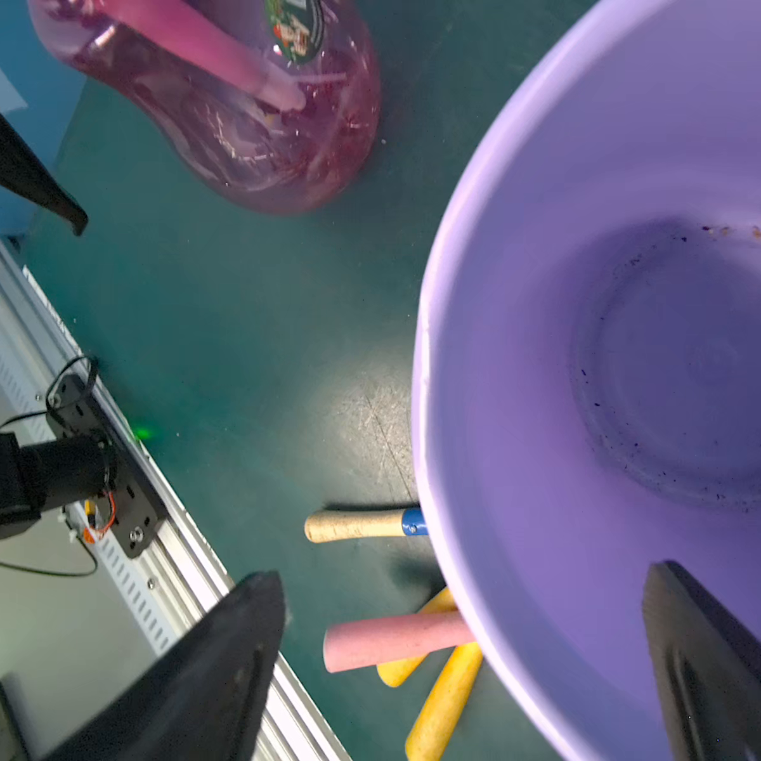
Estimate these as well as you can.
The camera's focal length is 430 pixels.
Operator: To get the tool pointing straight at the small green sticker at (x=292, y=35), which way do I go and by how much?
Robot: 8.2 cm to the left, 12.8 cm up
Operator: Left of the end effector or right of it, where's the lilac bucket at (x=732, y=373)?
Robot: right
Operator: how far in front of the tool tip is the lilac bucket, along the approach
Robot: approximately 15.3 cm
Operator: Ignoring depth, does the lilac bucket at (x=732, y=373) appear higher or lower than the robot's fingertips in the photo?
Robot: higher
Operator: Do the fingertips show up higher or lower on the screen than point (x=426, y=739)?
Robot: higher
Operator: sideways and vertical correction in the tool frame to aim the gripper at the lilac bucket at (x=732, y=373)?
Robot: 15.8 cm to the right, 2.7 cm down
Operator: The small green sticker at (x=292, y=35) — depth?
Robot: approximately 21.4 cm
